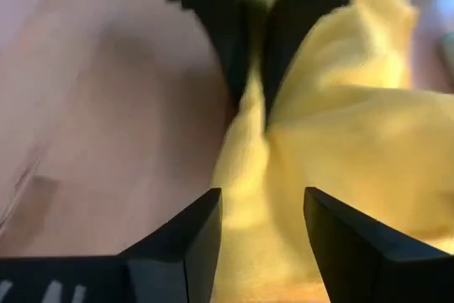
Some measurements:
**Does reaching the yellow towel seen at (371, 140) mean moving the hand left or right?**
right

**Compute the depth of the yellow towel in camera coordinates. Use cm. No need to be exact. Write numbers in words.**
fifteen centimetres

